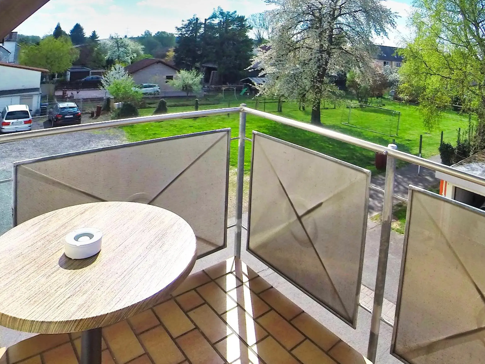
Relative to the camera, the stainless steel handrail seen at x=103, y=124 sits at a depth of 1.88 metres.
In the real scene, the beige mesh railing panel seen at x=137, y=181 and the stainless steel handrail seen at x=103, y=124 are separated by 0.30 metres, point to point.
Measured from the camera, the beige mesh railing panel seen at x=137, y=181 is 2.04 metres away.
